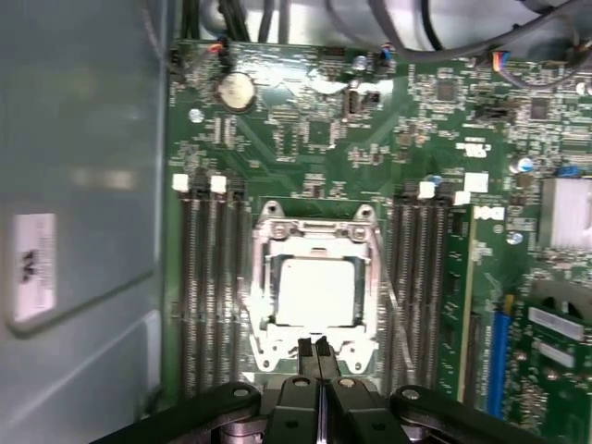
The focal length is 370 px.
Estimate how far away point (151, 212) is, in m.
0.20
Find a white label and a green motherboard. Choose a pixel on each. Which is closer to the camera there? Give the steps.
White label: at (35, 228), depth: about 10.5 cm
Green motherboard: at (381, 164), depth: about 21.8 cm
Compare the depths: 10.5 < 21.8
Closer: white label
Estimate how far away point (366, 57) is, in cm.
21.4
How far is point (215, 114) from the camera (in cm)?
21.3
